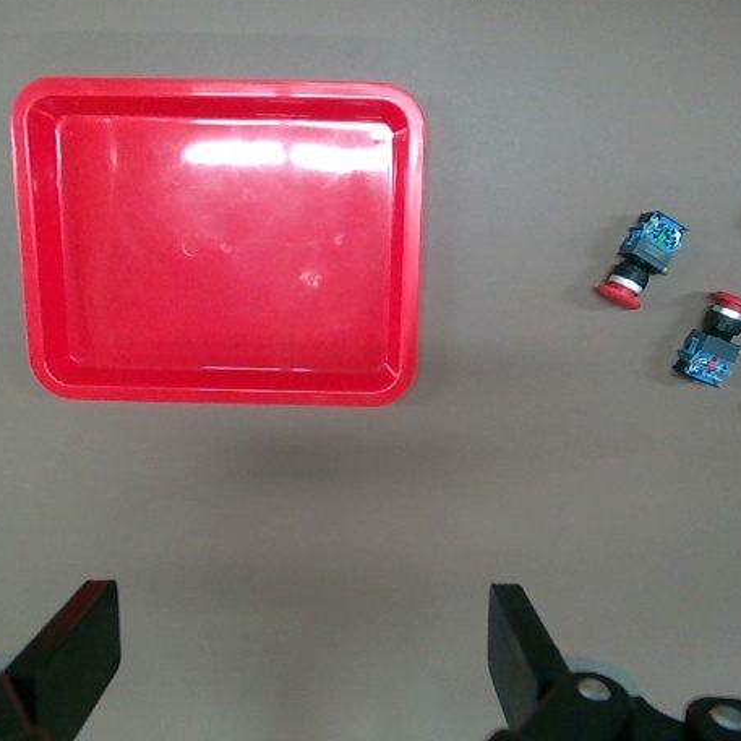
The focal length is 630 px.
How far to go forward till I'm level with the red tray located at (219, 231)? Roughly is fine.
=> approx. 39 cm
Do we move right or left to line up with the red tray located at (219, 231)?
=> left
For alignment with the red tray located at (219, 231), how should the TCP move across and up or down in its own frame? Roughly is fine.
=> left by 10 cm, up by 14 cm
